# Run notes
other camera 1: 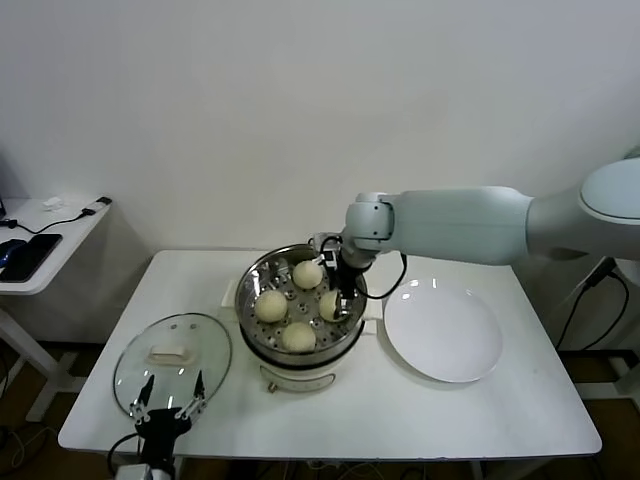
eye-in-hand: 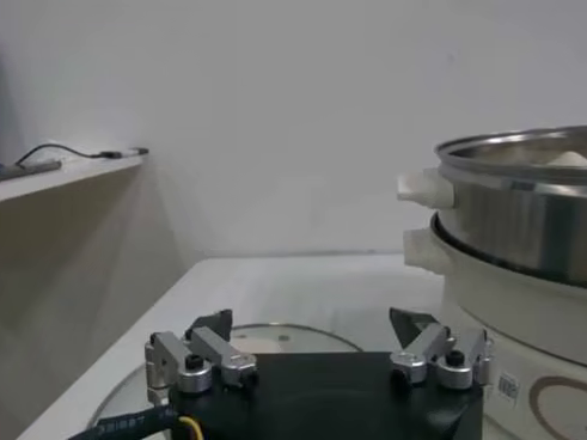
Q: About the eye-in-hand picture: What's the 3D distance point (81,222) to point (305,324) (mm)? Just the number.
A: 550
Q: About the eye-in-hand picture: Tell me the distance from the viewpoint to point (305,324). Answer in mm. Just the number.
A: 501
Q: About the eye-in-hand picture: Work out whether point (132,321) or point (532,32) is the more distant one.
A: point (132,321)
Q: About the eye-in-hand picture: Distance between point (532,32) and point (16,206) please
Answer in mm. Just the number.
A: 995
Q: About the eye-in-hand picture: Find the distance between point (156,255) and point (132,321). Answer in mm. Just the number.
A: 170
